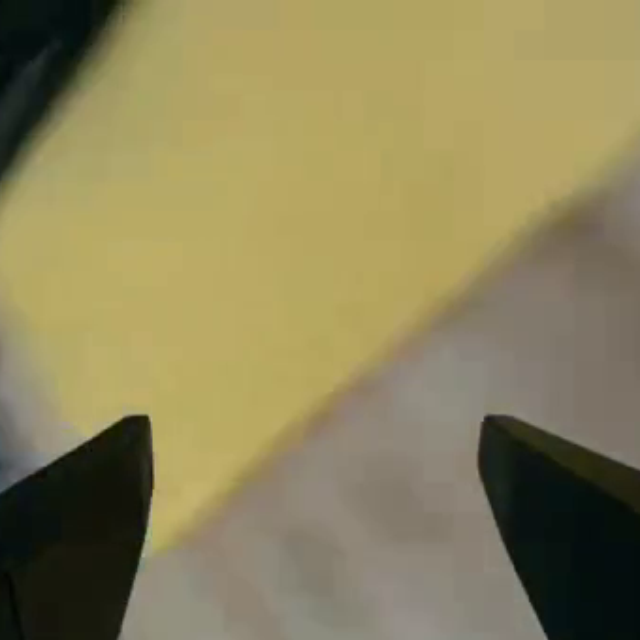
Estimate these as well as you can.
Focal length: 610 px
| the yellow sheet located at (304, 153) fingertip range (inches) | 7 |
